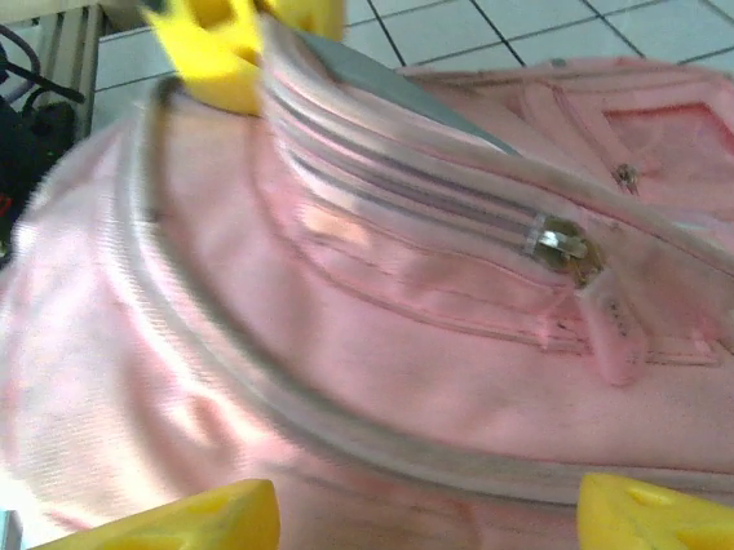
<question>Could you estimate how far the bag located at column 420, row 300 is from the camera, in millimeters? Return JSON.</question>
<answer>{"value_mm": 110}</answer>
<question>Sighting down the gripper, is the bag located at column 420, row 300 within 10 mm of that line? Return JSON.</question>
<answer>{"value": false}</answer>
